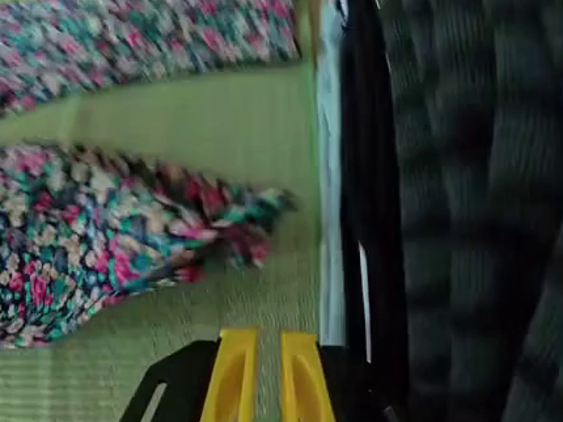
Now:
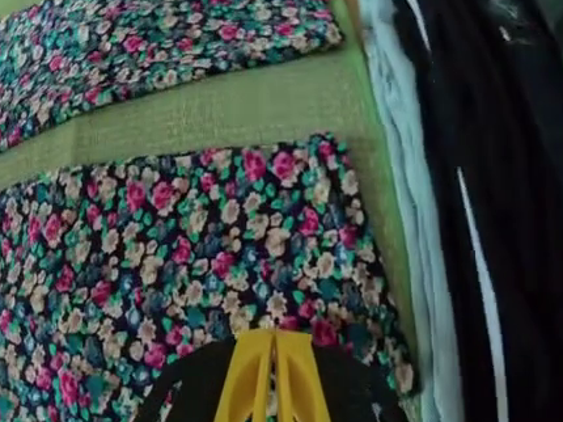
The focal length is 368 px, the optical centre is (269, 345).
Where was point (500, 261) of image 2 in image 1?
[357, 218]
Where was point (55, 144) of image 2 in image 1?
[61, 113]
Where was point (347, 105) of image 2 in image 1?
[293, 109]
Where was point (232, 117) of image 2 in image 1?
[205, 110]
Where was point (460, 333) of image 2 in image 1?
[342, 277]
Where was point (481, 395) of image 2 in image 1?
[351, 321]
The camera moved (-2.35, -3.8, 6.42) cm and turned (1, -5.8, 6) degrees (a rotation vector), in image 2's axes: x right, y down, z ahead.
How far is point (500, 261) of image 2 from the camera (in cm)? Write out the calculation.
Match in image 1: (357, 218)
Lens distortion: too large to triangulate
Depth ≈ 11.0 cm
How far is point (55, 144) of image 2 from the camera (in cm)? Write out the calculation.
Match in image 1: (61, 113)
Lens distortion: too large to triangulate
Depth ≈ 21.4 cm
